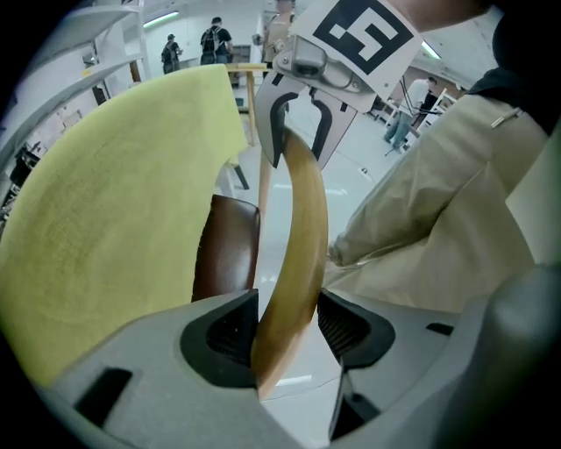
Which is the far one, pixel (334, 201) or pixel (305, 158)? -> pixel (334, 201)
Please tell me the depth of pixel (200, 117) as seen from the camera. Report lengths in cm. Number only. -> 17.1
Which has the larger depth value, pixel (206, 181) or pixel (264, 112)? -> pixel (206, 181)
